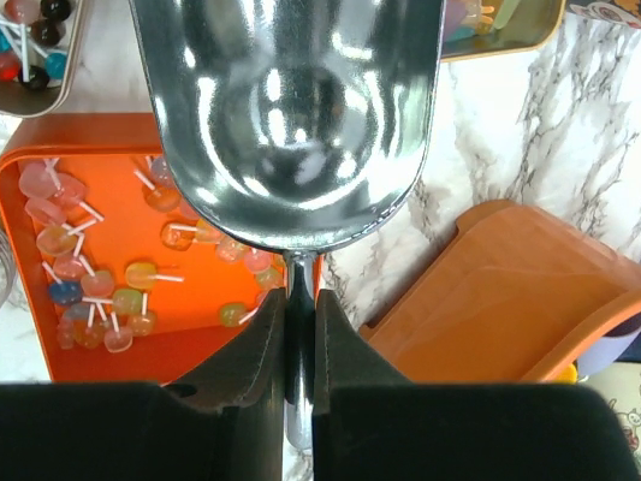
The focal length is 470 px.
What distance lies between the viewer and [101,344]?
0.364 meters

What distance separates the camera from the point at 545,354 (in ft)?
0.966

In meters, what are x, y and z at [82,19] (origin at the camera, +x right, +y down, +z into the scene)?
(-0.121, -0.112, 0.237)

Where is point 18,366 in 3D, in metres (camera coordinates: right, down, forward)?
(-0.235, 0.098, 0.367)

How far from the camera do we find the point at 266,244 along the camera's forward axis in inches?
4.40

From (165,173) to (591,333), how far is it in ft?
0.923

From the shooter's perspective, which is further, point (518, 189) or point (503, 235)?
point (518, 189)

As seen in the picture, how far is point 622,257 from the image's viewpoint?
33.3 centimetres

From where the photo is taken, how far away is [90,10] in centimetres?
25.7

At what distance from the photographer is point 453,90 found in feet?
1.158

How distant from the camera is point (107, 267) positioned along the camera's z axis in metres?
0.339

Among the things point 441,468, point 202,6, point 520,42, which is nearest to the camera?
point 441,468

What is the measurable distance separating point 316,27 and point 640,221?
55.3 centimetres

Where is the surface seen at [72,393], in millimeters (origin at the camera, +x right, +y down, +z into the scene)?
(-18, 11, 34)

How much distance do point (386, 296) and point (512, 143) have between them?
0.581 ft

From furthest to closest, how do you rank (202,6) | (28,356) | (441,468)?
1. (28,356)
2. (202,6)
3. (441,468)

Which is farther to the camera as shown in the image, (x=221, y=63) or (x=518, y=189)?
(x=518, y=189)

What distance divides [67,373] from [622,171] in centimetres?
52.0

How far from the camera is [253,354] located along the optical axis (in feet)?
0.304

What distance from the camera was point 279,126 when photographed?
100 mm

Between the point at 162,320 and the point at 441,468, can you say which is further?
the point at 162,320

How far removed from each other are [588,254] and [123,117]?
32.6 cm

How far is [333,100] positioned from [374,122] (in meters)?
0.010
